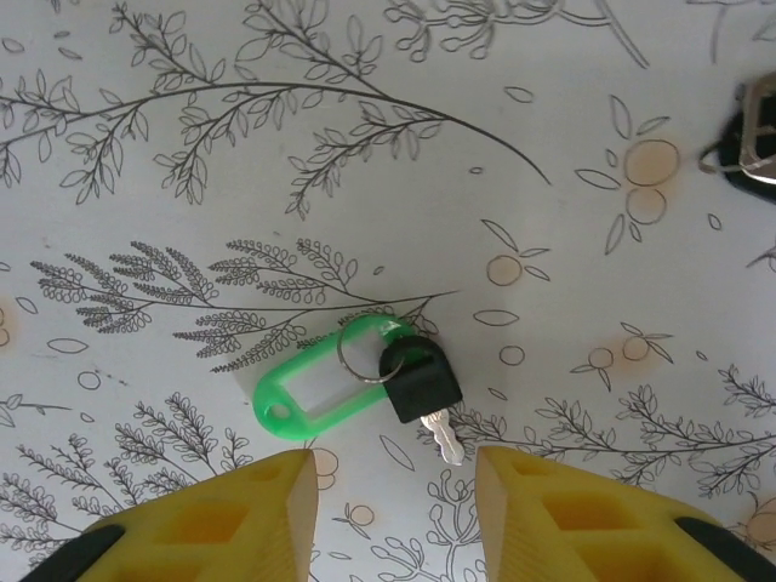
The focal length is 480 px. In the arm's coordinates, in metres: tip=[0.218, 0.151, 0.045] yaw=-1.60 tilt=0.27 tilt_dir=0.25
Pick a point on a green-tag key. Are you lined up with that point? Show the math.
Green-tag key: pixel (418, 386)
Going straight down, the gripper lands at: (404, 407)
Gap right in the image: about 0.004 m
Gap up in the image: about 0.005 m
Image right, in the arm's axes = (cos(yaw), sin(yaw)) = (cos(-1.60), sin(-1.60)) = (-0.029, -1.000)
Image up, in the arm's axes = (-sin(yaw), cos(yaw)) = (1.000, -0.029)
Move = gap right * image right + gap up * image up = 0.004 * (-0.029, -1.000) + 0.005 * (1.000, -0.029) = (0.005, -0.004) m
Goal = tip + move = (0.218, 0.151) + (0.005, -0.004) = (0.223, 0.147) m
Distance to move = sqrt(0.005^2 + (-0.004)^2) = 0.006 m
Lined up (within 0.02 m)? 0.006 < 0.02, so yes
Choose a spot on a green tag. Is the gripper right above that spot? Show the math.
Green tag: pixel (309, 400)
Going straight down, the gripper lands at: (404, 407)
Gap right in the image: about -0.025 m
Gap up in the image: about 0.000 m
Image right, in the arm's axes = (cos(yaw), sin(yaw)) = (cos(-1.60), sin(-1.60)) = (-0.029, -1.000)
Image up, in the arm's axes = (-sin(yaw), cos(yaw)) = (1.000, -0.029)
Move = gap right * image right + gap up * image up = -0.025 * (-0.029, -1.000) + 0.000 * (1.000, -0.029) = (0.001, 0.025) m
Goal = tip + move = (0.218, 0.151) + (0.001, 0.025) = (0.219, 0.176) m
Distance to move = sqrt(0.001^2 + 0.025^2) = 0.025 m
Lined up (within 0.02 m)? 0.025 >= 0.02, so no
